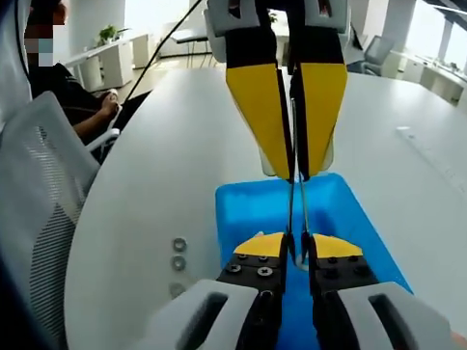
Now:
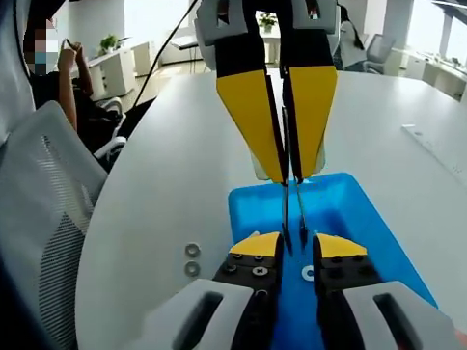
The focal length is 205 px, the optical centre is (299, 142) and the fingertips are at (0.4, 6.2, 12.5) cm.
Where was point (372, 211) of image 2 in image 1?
[361, 213]
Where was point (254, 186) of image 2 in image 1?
[243, 183]
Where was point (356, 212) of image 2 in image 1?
[345, 214]
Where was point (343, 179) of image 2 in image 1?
[333, 180]
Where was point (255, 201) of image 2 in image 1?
[243, 198]
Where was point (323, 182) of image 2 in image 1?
[315, 182]
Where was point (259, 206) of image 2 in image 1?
[246, 203]
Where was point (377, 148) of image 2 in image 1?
[371, 149]
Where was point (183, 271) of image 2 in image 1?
[169, 265]
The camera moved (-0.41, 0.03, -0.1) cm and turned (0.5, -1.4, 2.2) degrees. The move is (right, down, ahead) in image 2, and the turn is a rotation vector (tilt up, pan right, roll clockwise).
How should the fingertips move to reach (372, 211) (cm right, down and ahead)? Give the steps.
In image 1: (361, 213)
Lens distortion: small
With the camera's turn undone = (361, 213) rotated by (-0.5, 1.4, -2.2) degrees = (369, 213)
Shift in x = 369 − 372 = -3 px, too small to triangulate
Depth by eye ≈ 16.3 cm
Right of the camera ≈ 6.4 cm
Down from the camera ≈ 6.0 cm
Offset = (right, down, depth) − fingertips = (6.4, 6.0, 16.3) − (0.4, 6.2, 12.5) = (6.0, -0.2, 3.8) cm
Between the fingers? no
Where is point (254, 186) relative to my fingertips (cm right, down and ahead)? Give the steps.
In image 1: (243, 183)
Lens distortion: small
With the camera's turn undone = (243, 183) rotated by (-0.5, 1.4, -2.2) degrees = (250, 187)
Shift in x = 250 − 254 = -4 px, too small to triangulate
Depth by eye ≈ 17.4 cm
Right of the camera ≈ -3.9 cm
Down from the camera ≈ 3.9 cm
Offset = (right, down, depth) − fingertips = (-3.9, 3.9, 17.4) − (0.4, 6.2, 12.5) = (-4.3, -2.3, 4.9) cm
Between the fingers? no
